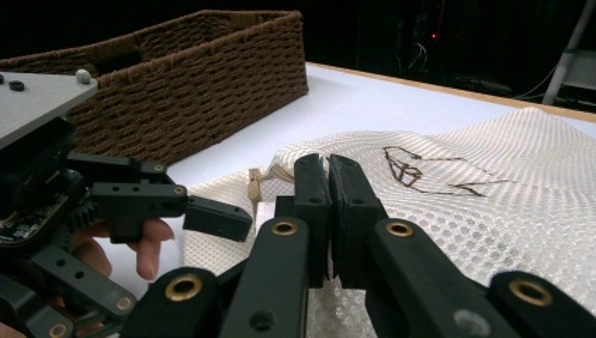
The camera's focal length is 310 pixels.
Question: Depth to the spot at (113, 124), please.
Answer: 32 cm.

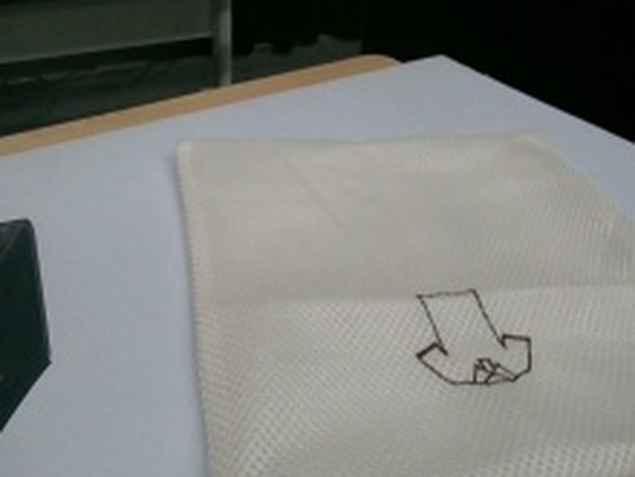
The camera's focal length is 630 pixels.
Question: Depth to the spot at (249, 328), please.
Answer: 31 cm.

